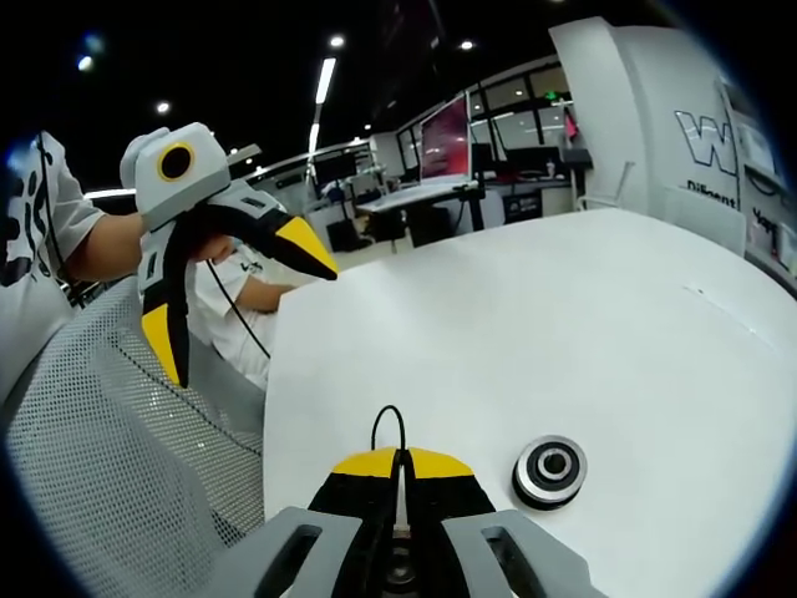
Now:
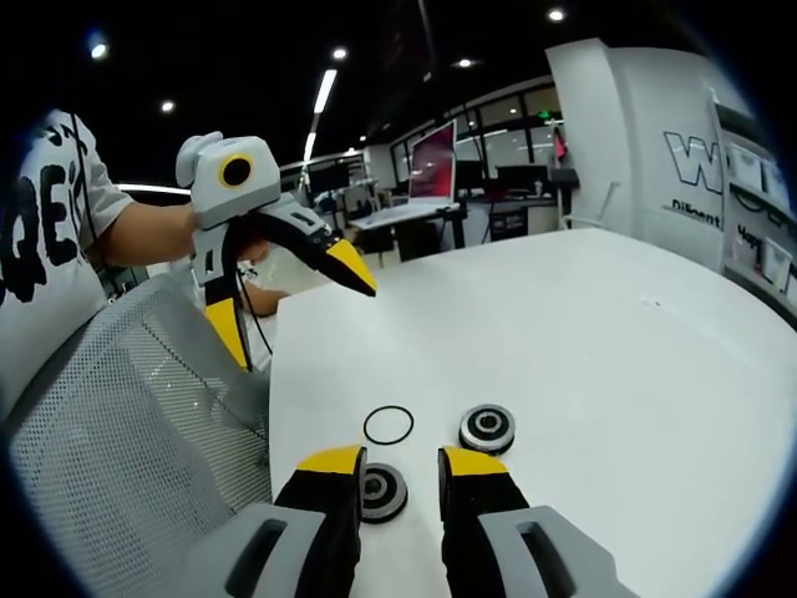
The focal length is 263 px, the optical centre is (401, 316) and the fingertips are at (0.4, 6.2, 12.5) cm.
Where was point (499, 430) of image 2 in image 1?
[568, 476]
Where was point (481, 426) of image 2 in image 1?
[545, 470]
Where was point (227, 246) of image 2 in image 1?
[172, 246]
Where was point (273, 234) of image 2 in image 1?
[226, 225]
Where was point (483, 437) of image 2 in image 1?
[548, 487]
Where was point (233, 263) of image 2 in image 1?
[182, 263]
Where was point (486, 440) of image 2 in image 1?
[550, 490]
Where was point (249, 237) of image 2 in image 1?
[206, 233]
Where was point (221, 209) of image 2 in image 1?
[166, 207]
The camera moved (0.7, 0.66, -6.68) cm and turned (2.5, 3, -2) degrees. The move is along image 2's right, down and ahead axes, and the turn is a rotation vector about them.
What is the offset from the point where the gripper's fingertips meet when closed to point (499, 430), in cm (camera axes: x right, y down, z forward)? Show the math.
Same point in image 1: (568, 476)
Lens distortion: too large to triangulate
Estimated depth ≈ 16.6 cm
Right of the camera ≈ 7.0 cm
Down from the camera ≈ 8.2 cm
From the fingertips = (right, down, depth) − fingertips = (7.0, 8.2, 16.6) − (0.4, 6.2, 12.5) = (6.6, 2.0, 4.1) cm
Would closing now pinch that exact spot? no
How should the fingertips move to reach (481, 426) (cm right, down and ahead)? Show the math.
Same point in image 1: (545, 470)
Lens distortion: too large to triangulate
Estimated depth ≈ 17.0 cm
Right of the camera ≈ 5.7 cm
Down from the camera ≈ 7.9 cm
From the fingertips = (right, down, depth) − fingertips = (5.7, 7.9, 17.0) − (0.4, 6.2, 12.5) = (5.3, 1.7, 4.5) cm
Would closing now pinch that exact spot? no
